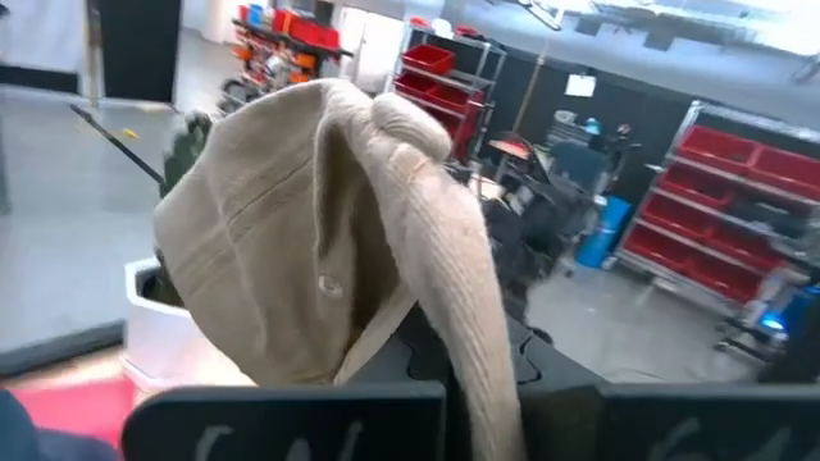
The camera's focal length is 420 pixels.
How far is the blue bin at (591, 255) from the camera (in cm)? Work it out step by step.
True size ≈ 75.3 cm
Edges: (585, 265), (621, 200)
Size in pixels = √((621 - 585)² + (265 - 200)²) = 74 px
Distance from the camera = focal length · true size / size in pixels = 420 · 75.3 / 74 = 427.4 cm
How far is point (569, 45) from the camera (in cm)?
457.6
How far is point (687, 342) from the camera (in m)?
3.526
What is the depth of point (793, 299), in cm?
353.6
